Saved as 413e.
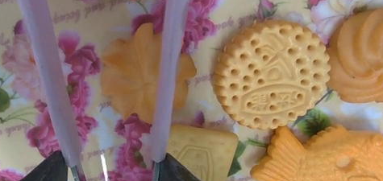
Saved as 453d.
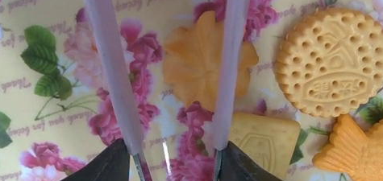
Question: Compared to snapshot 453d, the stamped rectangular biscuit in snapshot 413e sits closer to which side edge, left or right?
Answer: left

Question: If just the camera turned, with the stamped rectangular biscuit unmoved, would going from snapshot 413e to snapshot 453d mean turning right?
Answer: no

